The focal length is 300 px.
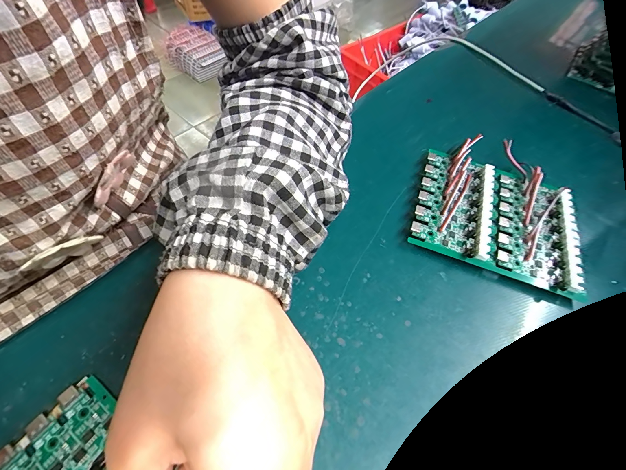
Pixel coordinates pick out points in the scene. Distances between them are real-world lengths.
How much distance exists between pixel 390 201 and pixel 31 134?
0.219 meters

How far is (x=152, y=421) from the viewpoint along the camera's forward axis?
10.5 cm

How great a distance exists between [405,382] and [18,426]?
0.677ft

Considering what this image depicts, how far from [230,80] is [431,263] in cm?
20.7

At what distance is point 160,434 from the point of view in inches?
4.13

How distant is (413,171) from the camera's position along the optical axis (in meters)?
0.261

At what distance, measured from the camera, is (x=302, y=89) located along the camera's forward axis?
207 millimetres

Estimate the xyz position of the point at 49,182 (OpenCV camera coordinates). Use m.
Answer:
(-0.125, -0.025, 0.142)

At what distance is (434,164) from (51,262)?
0.935 ft

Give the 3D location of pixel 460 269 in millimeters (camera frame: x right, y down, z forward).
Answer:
(108, 25, 218)

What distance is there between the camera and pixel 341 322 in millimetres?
192

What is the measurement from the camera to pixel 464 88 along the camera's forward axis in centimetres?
32.7

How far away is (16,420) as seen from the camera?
0.154 meters

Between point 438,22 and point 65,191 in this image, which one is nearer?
point 65,191

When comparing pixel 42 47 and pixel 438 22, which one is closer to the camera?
pixel 42 47

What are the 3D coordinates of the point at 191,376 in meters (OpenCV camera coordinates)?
(-0.043, 0.050, 0.106)

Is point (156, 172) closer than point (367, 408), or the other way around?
point (367, 408)

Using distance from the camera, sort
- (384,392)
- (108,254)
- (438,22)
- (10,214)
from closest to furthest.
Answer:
(10,214)
(384,392)
(108,254)
(438,22)

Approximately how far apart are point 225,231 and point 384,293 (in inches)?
4.76

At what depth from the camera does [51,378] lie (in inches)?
6.49

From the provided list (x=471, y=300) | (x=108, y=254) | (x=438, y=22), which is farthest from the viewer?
(x=438, y=22)

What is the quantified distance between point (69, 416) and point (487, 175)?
322 millimetres

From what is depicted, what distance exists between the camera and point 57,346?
6.81 inches
